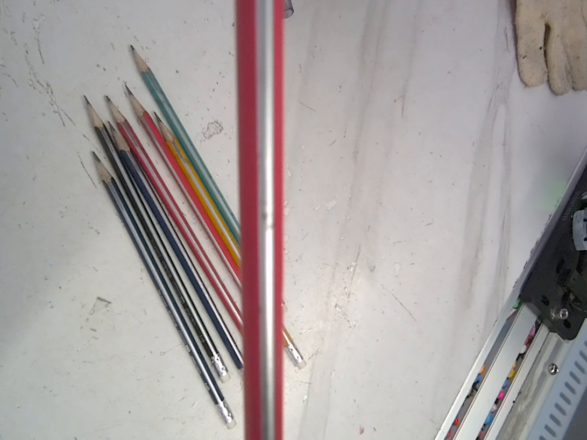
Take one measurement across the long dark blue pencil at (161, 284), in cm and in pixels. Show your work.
Physical size ≈ 18.5 cm
Endpoints: (96, 155), (234, 426)
Apparent size = √((234 − 96)² + (426 − 155)²) = 304 px
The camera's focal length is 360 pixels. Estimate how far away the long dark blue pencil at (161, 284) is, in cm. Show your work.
Depth = focal length × physical size / apparent size = 360 × 18.5 / 304 = 21.9 cm
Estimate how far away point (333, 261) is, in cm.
27.3
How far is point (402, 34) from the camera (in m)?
0.292
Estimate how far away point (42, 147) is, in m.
0.215
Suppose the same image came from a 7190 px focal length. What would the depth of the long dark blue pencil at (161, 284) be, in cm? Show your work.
Depth = focal length × physical size / apparent size = 7190 × 18.5 / 304 = 437.5 cm
